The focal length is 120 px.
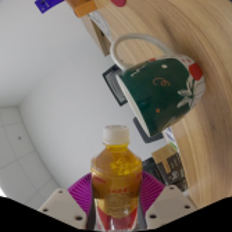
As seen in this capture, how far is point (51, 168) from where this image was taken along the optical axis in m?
1.700

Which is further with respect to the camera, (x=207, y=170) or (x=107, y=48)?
(x=107, y=48)

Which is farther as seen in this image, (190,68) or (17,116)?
(17,116)

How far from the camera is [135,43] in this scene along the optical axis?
276mm

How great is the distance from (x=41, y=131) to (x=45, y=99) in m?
0.516

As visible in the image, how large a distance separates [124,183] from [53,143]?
1893mm

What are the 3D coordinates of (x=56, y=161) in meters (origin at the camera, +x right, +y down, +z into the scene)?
(-0.968, 0.724, 1.685)

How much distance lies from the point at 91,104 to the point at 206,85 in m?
1.559

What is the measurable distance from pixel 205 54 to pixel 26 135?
2358mm

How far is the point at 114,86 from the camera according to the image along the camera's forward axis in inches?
49.34

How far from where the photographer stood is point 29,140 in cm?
170.8

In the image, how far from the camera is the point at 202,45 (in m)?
0.084

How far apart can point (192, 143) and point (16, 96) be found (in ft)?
7.191

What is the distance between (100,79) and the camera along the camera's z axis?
158.0 centimetres

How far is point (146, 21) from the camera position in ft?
0.500

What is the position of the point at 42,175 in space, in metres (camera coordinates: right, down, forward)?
(-1.251, 0.983, 1.574)

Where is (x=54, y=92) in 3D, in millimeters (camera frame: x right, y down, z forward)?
(-915, -365, 1636)

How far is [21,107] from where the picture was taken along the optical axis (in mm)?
1697

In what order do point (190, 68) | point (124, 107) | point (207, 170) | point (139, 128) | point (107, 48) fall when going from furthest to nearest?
point (124, 107), point (139, 128), point (107, 48), point (207, 170), point (190, 68)

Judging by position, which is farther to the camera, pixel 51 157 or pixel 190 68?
pixel 51 157

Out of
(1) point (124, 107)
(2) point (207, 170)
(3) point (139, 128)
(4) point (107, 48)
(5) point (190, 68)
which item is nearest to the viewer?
(5) point (190, 68)

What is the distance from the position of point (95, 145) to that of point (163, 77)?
1621 millimetres

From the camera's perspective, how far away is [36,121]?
167.9 cm
